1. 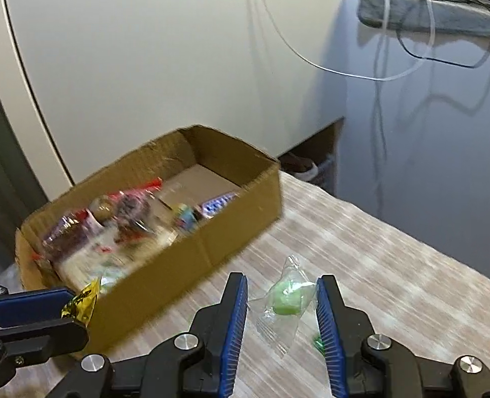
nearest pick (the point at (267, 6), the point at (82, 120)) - The point at (82, 120).
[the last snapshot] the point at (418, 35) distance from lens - 48.5 centimetres.
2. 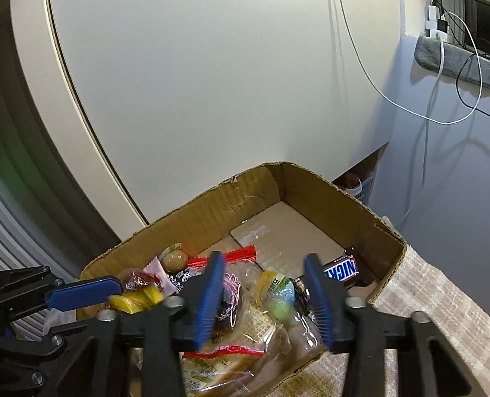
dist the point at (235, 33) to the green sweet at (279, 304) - 27.9 centimetres.
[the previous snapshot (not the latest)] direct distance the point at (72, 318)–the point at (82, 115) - 31.3 centimetres.
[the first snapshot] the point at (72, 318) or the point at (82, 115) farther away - The point at (82, 115).
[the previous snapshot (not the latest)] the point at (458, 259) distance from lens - 65.7 centimetres.
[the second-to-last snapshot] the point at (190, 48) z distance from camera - 41.8 centimetres.
